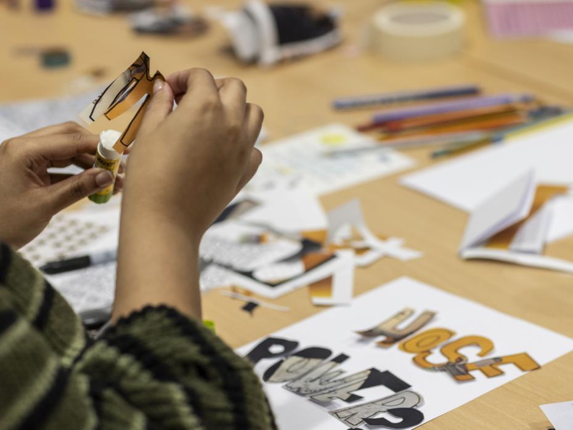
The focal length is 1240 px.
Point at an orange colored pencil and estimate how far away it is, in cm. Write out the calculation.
Position in the image: (461, 127)
Endpoints: (380, 138), (527, 118)
Size in pixels = sqrt((527 - 380)^2 + (138 - 118)^2) = 148 px
Actual size ≈ 15.8 cm
Distance = focal length * actual size / size in pixels = 1240 * 15.8 / 148 = 132.4 cm
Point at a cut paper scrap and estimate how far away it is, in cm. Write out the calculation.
Position in the image: (125, 98)
Endpoints: (114, 148), (148, 56)
Size in pixels = sqrt((148 - 114)^2 + (148 - 56)^2) = 98 px
Actual size ≈ 7.2 cm
Distance = focal length * actual size / size in pixels = 1240 * 7.2 / 98 = 91.1 cm
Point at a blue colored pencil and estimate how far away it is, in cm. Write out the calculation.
Position in the image: (451, 106)
Endpoints: (372, 117), (531, 95)
Size in pixels = sqrt((531 - 372)^2 + (117 - 95)^2) = 161 px
Actual size ≈ 17.6 cm
Distance = focal length * actual size / size in pixels = 1240 * 17.6 / 161 = 135.6 cm
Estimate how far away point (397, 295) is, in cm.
104.5
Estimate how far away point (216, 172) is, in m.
0.84
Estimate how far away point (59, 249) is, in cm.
114.4
